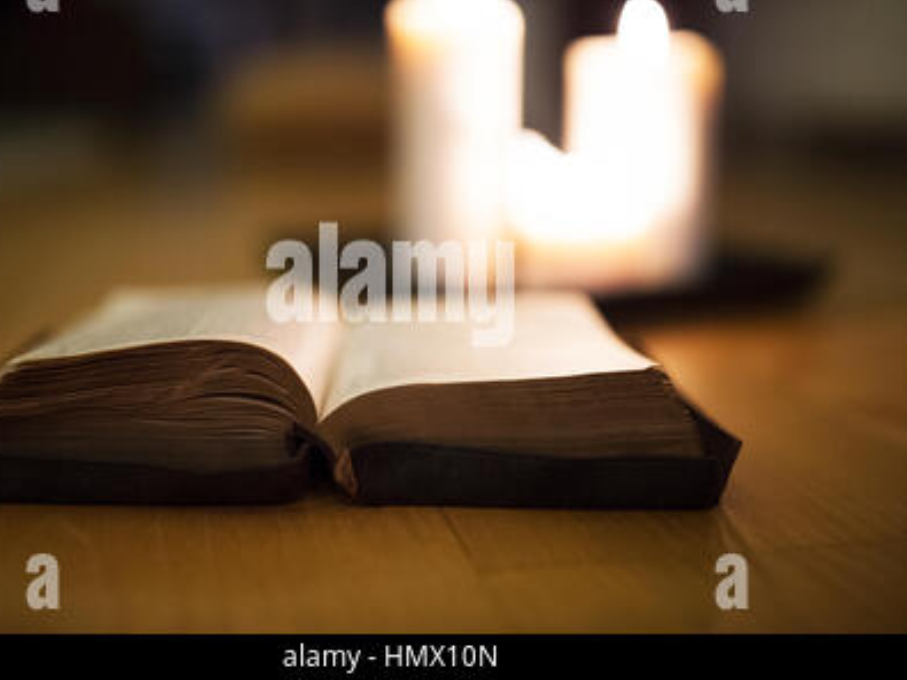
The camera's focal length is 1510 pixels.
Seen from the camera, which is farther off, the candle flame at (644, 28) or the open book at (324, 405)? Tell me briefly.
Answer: Probably the candle flame.
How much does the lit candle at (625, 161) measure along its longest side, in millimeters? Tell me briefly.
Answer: Estimated 145 mm.
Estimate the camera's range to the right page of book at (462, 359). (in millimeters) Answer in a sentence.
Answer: The depth is 508 mm.
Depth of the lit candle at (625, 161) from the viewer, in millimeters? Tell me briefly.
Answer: Roughly 760 mm.
